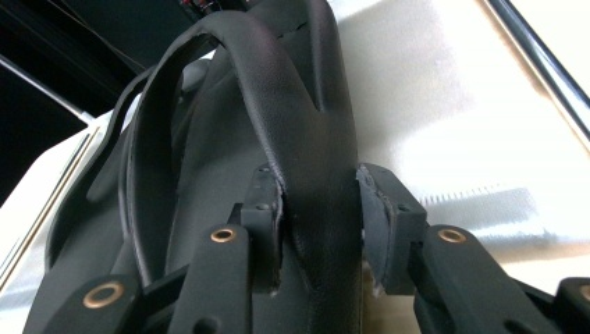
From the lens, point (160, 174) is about 19.0 cm away.
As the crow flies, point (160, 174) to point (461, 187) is 16.7 cm.
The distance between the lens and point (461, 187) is 12.8 cm.
